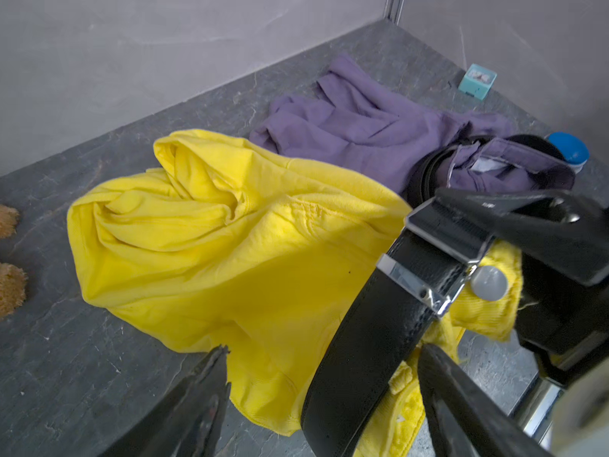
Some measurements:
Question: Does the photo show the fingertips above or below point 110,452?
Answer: above

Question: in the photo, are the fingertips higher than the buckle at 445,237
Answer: no

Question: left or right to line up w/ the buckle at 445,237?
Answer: right

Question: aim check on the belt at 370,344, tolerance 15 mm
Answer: no

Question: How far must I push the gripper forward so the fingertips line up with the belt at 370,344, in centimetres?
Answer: 2.6 cm

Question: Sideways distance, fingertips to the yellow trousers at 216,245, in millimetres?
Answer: 137 mm left

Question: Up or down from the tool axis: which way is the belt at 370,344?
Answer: down

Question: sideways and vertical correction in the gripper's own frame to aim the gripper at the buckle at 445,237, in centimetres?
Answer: 6.1 cm right and 2.1 cm up

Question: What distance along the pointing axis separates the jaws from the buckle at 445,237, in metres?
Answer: 0.049 m

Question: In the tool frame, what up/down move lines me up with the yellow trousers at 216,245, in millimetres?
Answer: 88 mm down

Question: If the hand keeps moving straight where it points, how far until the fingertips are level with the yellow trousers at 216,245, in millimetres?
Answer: 215 mm

